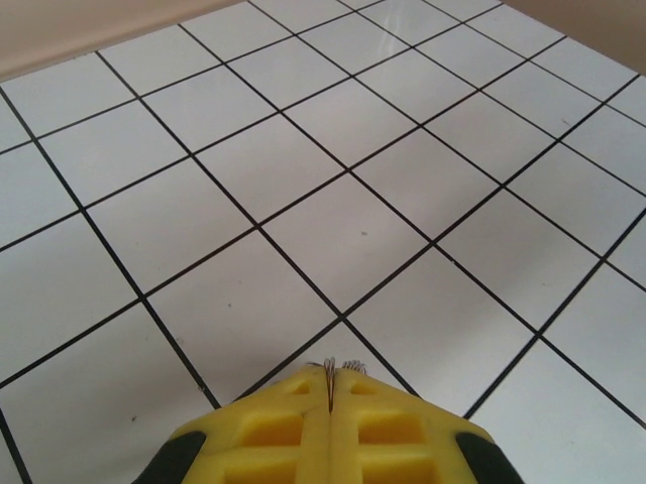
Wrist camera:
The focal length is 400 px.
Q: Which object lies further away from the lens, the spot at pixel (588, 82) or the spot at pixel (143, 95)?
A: the spot at pixel (588, 82)
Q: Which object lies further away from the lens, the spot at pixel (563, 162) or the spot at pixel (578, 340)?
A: the spot at pixel (563, 162)
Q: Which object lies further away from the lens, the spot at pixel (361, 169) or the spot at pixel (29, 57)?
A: the spot at pixel (29, 57)
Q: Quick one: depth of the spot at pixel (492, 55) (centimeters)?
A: around 47.8 cm
